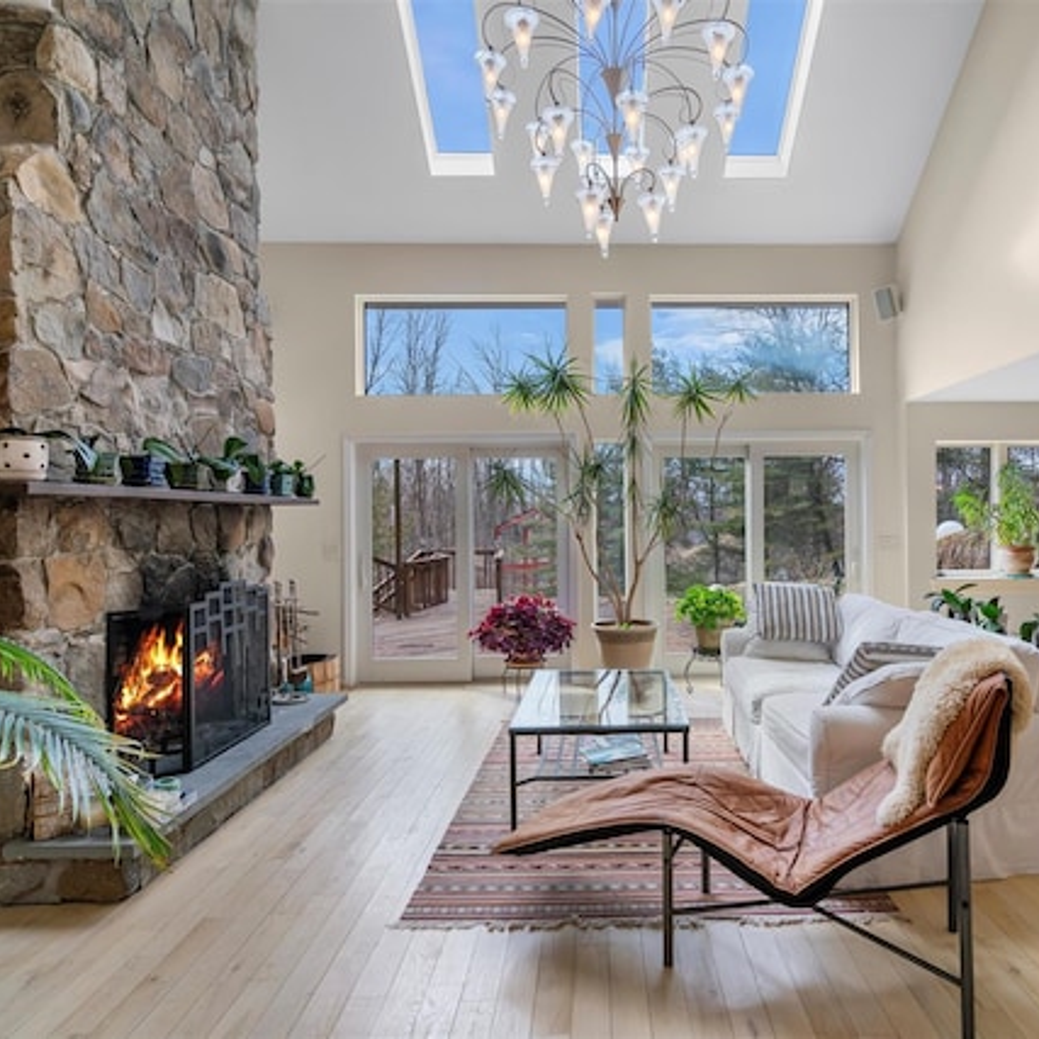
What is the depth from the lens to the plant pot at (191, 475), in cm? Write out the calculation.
Opposite edges: (166, 475), (211, 475)
Real span across the view ≈ 18.0 cm
Span in pixels = 211 − 166 = 45 px
Focal length ≈ 780 px
Depth = focal length × real span ÷ span in pixels = 780 × 18.0 ÷ 45 = 312.0 cm
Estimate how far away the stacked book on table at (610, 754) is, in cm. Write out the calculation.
Opposite edges: (579, 756), (649, 752)
Real span across the view ≈ 31.3 cm
Span in pixels = √((649 − 579)² + (756 − 752)²) = 70 px
Depth = focal length × real span ÷ span in pixels = 780 × 31.3 ÷ 70 = 348.8 cm
